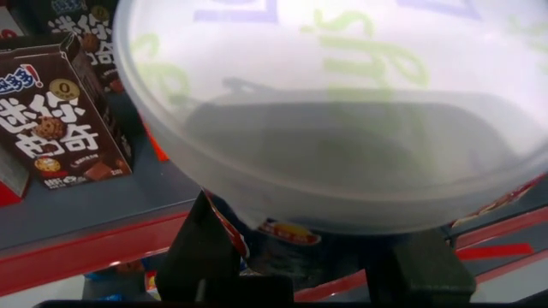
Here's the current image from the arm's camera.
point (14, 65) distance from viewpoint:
21.1 cm.
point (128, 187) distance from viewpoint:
31.0 cm.
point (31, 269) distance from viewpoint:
27.2 cm.
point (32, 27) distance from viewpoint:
34.5 cm.
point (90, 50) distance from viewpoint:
37.3 cm.
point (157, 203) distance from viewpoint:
29.8 cm.
